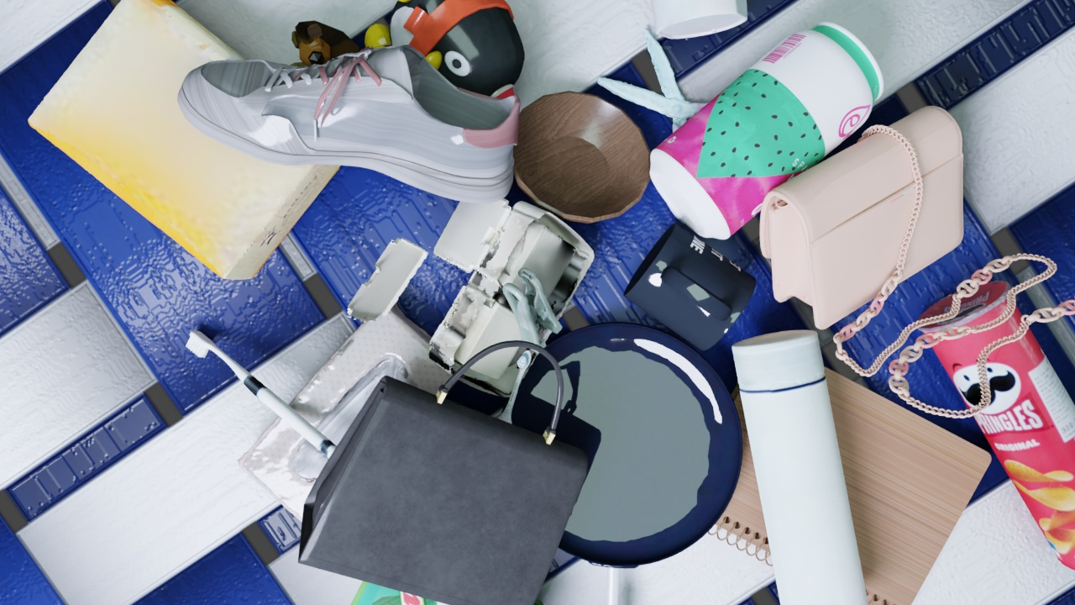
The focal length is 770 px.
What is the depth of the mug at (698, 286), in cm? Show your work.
Opposite edges: (645, 257), (734, 322)
True span ≈ 8.6 cm
Span in pixels = √((734 − 645)² + (322 − 257)²) = 110 px
Depth = focal length × true span ÷ span in pixels = 770 × 8.6 ÷ 110 = 60.2 cm
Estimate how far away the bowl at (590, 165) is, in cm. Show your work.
Opposite edges: (513, 157), (649, 157)
True span ≈ 10.8 cm
Span in pixels = 649 − 513 = 136 px
Depth = focal length × true span ÷ span in pixels = 770 × 10.8 ÷ 136 = 61.1 cm
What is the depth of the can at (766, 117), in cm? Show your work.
Opposite edges: (669, 209), (865, 45)
True span ≈ 19.3 cm
Span in pixels = √((865 − 669)² + (209 − 45)²) = 256 px
Depth = focal length × true span ÷ span in pixels = 770 × 19.3 ÷ 256 = 58.1 cm
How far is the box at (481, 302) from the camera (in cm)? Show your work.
Opposite edges: (349, 302), (511, 392)
True span ≈ 14.0 cm
Span in pixels = √((511 − 349)² + (392 − 302)²) = 185 px
Depth = focal length × true span ÷ span in pixels = 770 × 14.0 ÷ 185 = 58.3 cm
